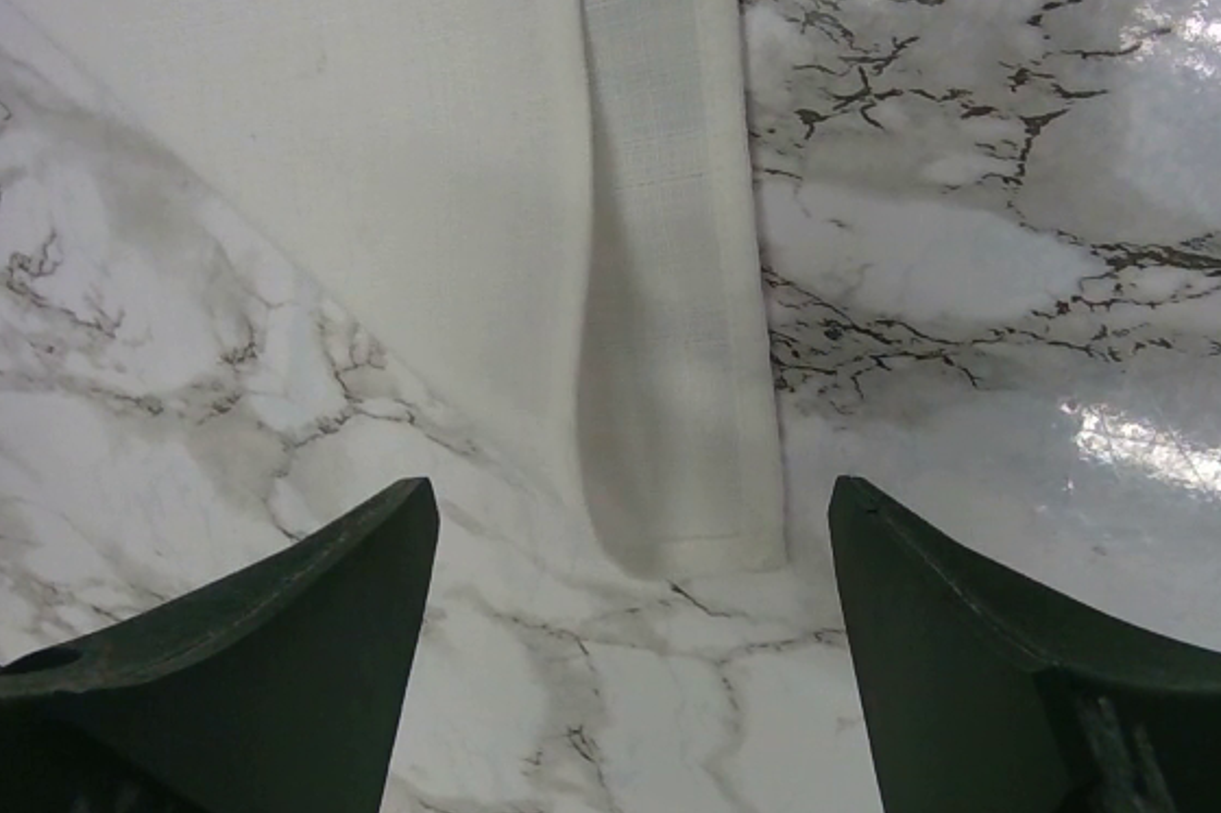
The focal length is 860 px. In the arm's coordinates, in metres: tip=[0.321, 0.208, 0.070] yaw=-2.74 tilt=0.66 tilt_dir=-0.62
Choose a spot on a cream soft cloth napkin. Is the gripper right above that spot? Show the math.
Cream soft cloth napkin: pixel (452, 75)
Going straight down, the gripper lands at: (726, 401)
Error right in the image ≈ -0.065 m
Error up in the image ≈ 0.072 m
Image right, in the arm's axes = (cos(yaw), sin(yaw)) = (cos(-2.74), sin(-2.74)) = (-0.920, -0.391)
Image up, in the arm's axes = (-sin(yaw), cos(yaw)) = (0.391, -0.920)
Move = error right * image right + error up * image up = -0.065 * (-0.920, -0.391) + 0.072 * (0.391, -0.920) = (0.088, -0.041) m
Target = tip + move = (0.321, 0.208) + (0.088, -0.041) = (0.409, 0.167) m
Distance to move = sqrt(0.088^2 + (-0.041)^2) = 0.097 m
Lined up (within 0.02 m)? 0.097 >= 0.02, so no
